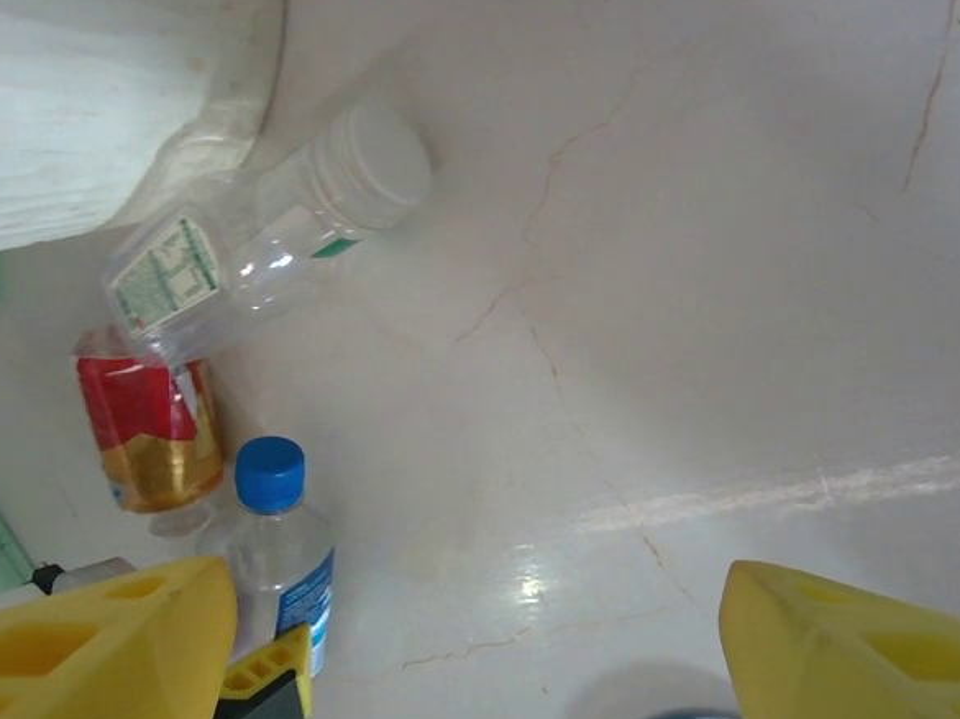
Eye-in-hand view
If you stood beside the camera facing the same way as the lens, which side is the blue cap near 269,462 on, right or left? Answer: Left
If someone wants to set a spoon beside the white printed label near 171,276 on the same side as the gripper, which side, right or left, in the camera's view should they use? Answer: Right
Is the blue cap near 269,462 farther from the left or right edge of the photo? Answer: Right
